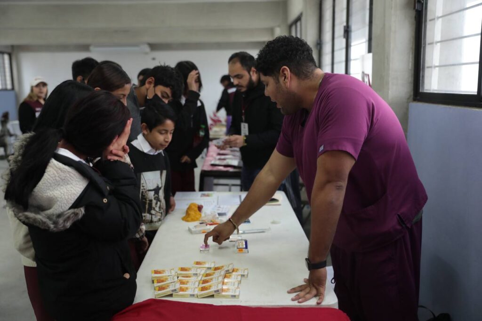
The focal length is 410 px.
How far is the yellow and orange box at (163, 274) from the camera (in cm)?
143.4
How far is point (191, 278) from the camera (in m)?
1.417
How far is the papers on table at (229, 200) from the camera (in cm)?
245.3
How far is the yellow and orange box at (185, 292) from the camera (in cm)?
132.7
